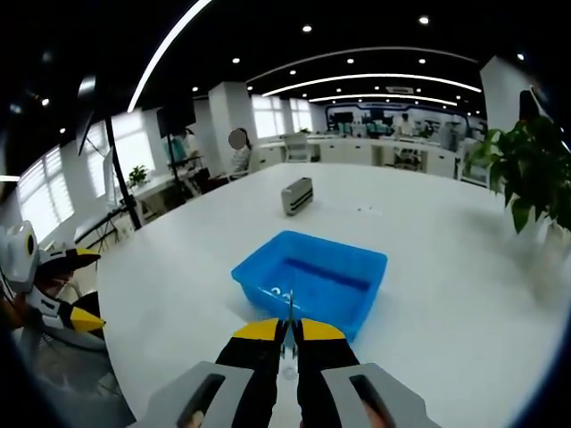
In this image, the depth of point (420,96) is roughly 3.227 m.
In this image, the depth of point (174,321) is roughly 0.220 m.
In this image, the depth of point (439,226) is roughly 0.337 m.
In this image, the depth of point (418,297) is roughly 0.203 m.
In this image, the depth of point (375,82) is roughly 3.648 m.
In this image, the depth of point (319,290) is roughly 0.252 m.
